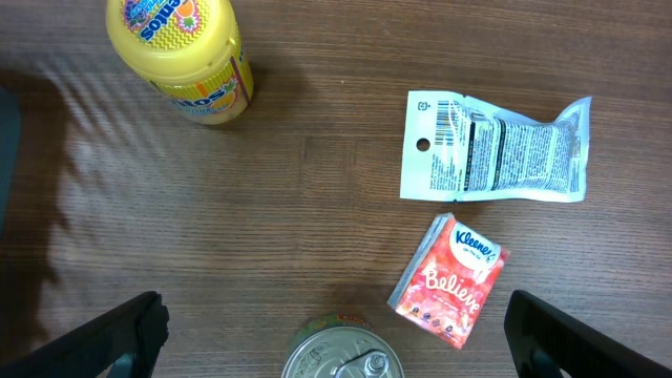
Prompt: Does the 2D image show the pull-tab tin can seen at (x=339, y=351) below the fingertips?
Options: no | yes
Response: yes

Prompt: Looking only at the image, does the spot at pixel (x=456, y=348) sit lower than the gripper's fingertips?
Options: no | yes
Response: yes

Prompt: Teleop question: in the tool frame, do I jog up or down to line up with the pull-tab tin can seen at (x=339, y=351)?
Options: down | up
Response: down

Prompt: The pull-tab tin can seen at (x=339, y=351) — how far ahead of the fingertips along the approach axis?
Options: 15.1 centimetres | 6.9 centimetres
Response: 6.9 centimetres

